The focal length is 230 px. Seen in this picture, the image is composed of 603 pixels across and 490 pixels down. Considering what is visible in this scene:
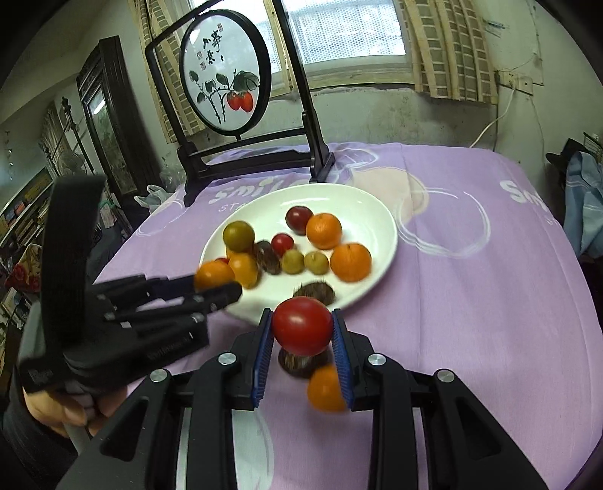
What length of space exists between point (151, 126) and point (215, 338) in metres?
1.618

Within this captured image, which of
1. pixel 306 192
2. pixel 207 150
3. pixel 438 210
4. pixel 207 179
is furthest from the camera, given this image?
pixel 207 179

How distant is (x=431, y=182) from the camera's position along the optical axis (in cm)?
33.2

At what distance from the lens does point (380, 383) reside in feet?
0.215

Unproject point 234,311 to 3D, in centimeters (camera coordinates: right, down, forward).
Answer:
(-7.0, 5.6, 22.7)

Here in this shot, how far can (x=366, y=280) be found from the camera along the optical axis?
0.744 feet

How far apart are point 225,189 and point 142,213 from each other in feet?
4.555

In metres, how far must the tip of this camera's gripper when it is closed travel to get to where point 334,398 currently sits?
0.075

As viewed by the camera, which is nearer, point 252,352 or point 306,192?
point 252,352

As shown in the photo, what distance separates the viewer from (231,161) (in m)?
0.498

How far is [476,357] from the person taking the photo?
150 mm

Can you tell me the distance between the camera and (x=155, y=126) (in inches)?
44.74

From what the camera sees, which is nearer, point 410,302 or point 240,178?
point 410,302

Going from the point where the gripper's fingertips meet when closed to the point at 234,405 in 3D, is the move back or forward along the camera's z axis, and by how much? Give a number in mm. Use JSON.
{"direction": "back", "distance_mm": 66}

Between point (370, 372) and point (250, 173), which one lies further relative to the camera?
point (250, 173)

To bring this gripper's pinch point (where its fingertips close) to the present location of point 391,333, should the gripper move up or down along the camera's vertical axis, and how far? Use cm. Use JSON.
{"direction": "down", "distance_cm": 3.6}

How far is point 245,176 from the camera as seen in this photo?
1.722 feet

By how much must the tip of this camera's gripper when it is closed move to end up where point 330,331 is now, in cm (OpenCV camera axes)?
(1.2, -0.1, -2.3)

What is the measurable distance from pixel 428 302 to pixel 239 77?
1.479 feet

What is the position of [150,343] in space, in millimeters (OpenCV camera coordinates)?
(-70, 40, 85)

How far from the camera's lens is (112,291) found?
0.428 ft

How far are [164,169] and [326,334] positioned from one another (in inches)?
65.20

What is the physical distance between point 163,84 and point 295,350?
24.41 inches

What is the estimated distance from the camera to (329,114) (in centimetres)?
89.0

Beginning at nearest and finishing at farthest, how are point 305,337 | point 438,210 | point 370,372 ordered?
point 370,372 → point 305,337 → point 438,210

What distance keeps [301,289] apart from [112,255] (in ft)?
6.474

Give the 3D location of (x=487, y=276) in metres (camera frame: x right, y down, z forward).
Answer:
(0.205, 0.022, 0.197)
